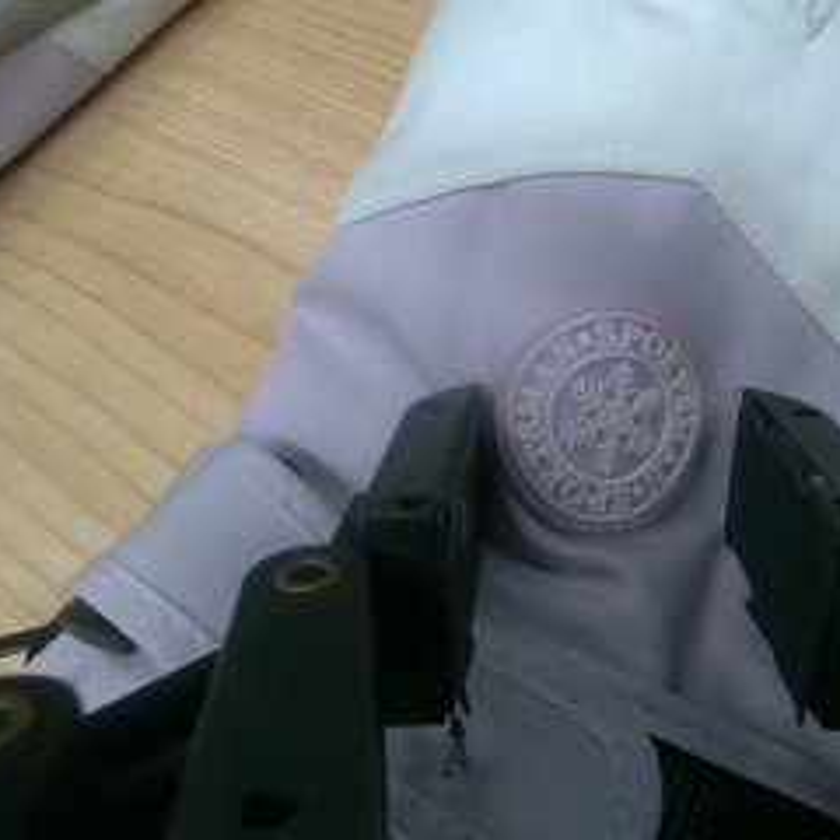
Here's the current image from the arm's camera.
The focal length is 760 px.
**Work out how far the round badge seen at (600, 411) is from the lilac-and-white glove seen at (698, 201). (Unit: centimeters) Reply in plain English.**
The estimated distance from the lilac-and-white glove seen at (698, 201) to the round badge seen at (600, 411) is 3.1 centimetres.

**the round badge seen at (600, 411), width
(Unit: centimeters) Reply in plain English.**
The round badge seen at (600, 411) measures 2.5 centimetres across.

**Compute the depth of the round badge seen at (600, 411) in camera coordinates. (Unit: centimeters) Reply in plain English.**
The distance between the lens and the round badge seen at (600, 411) is 9.6 centimetres.

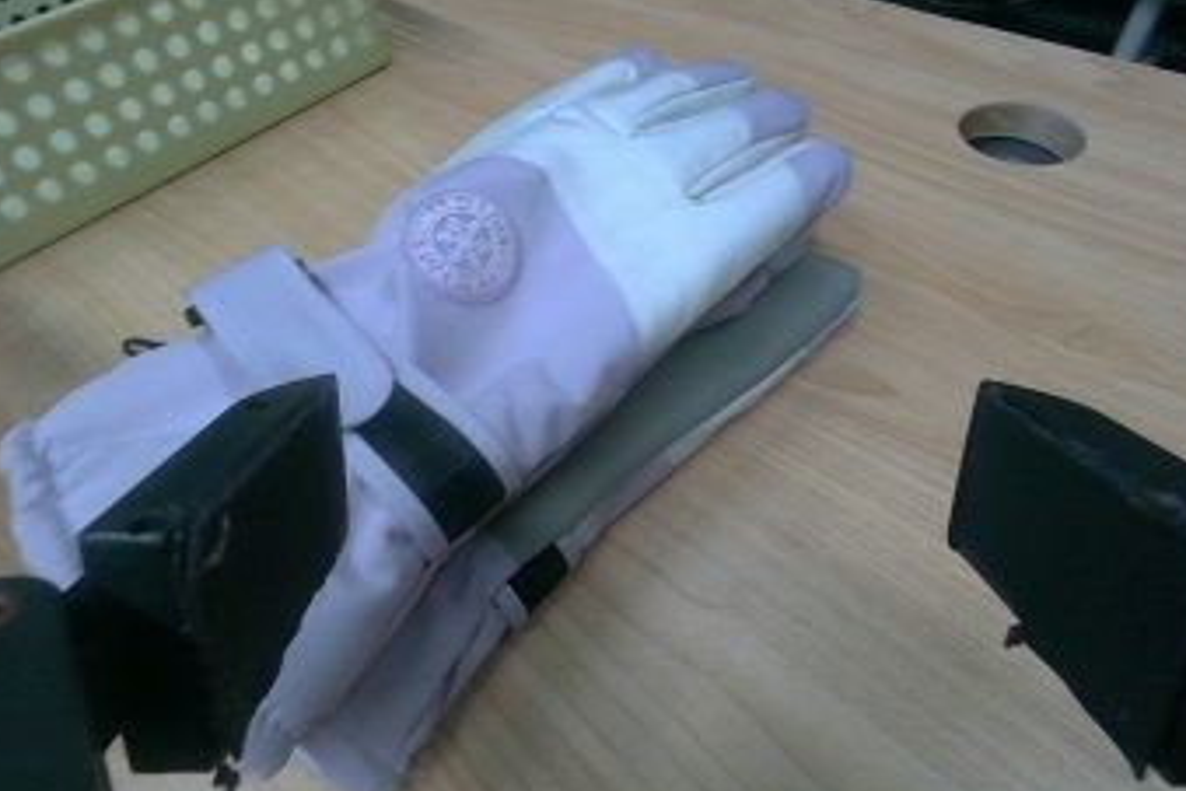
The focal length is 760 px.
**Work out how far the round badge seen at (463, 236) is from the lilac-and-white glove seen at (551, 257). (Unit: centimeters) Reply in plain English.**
The estimated distance from the lilac-and-white glove seen at (551, 257) to the round badge seen at (463, 236) is 2.3 centimetres.

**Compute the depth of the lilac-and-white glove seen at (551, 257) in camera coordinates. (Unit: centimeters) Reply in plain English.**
The distance between the lens and the lilac-and-white glove seen at (551, 257) is 19.3 centimetres.

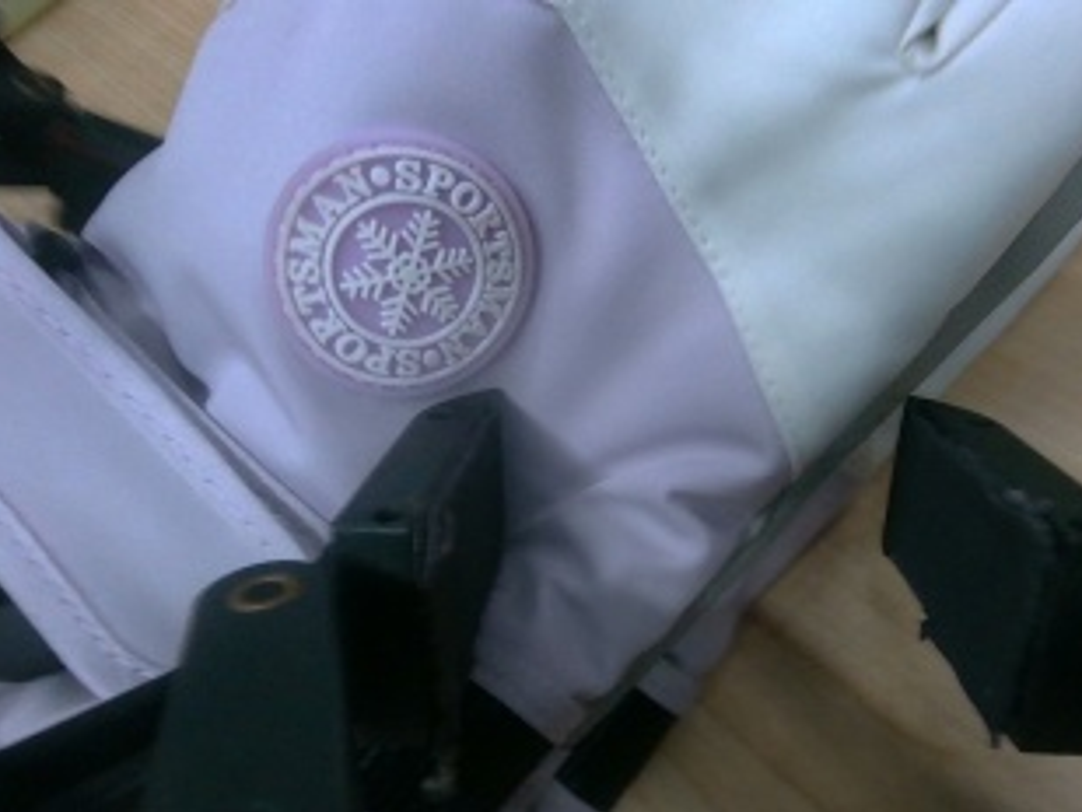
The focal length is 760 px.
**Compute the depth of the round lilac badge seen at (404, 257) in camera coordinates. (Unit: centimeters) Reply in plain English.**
The distance between the lens and the round lilac badge seen at (404, 257) is 8.5 centimetres.

